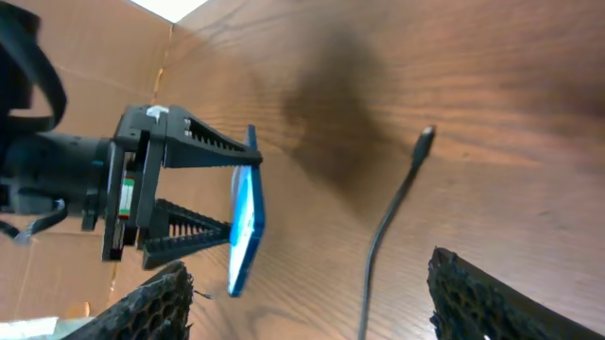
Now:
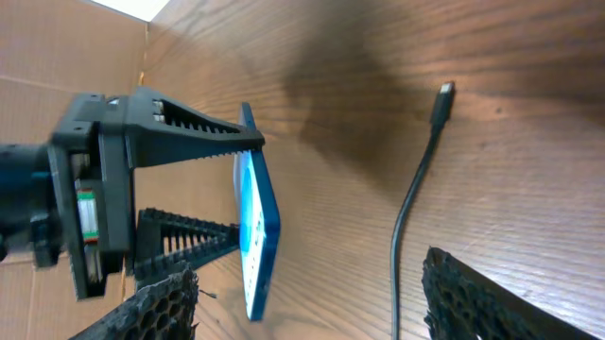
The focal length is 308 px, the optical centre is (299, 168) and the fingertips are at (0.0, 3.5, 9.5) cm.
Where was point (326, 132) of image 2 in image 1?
[320, 152]
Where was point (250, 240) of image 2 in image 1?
[240, 234]
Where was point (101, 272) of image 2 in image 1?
[122, 242]
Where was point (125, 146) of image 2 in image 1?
[164, 151]
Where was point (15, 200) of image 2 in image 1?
[78, 178]
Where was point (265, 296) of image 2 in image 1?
[246, 275]
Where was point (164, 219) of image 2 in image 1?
[172, 209]
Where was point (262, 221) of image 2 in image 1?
[252, 219]
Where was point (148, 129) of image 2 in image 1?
[181, 142]
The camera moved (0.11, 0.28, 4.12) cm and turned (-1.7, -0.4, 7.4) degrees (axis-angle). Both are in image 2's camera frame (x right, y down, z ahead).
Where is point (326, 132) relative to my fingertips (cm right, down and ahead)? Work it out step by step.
Same point in image 1: (320, 152)
Lens distortion: small
Corrected for the turn = (320, 152) rotated by (1.7, 0.4, -7.4) degrees = (319, 140)
Parallax in y = 140 - 132 = 8 px, too small to triangulate
Depth by eye ~ 30.0 cm
Right of the camera = (x - centre x) * depth / focal length = (326 - 299) * 30.0 / 308 = 2.6 cm
Down from the camera = (y - centre y) * depth / focal length = (132 - 168) * 30.0 / 308 = -3.5 cm
Offset = (right, down, depth) - fingertips = (2.6, -3.5, 30.0) - (0.0, 3.5, 9.5) = (2.6, -7.0, 20.5) cm
If I closed now, would that point be between the fingertips? no
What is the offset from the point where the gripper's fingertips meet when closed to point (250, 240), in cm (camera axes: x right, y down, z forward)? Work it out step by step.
Same point in image 1: (240, 234)
Lens distortion: small
Corrected for the turn = (240, 234) rotated by (1.7, 0.4, -7.4) degrees = (251, 231)
Parallax in y = 231 - 240 = -9 px, too small to triangulate
Depth by eye ~ 16.8 cm
Right of the camera = (x - centre x) * depth / focal length = (250 - 299) * 16.8 / 308 = -2.7 cm
Down from the camera = (y - centre y) * depth / focal length = (240 - 168) * 16.8 / 308 = 3.9 cm
Offset = (right, down, depth) - fingertips = (-2.7, 3.9, 16.8) - (0.0, 3.5, 9.5) = (-2.7, 0.4, 7.3) cm
If I closed now, would that point be between the fingertips? no
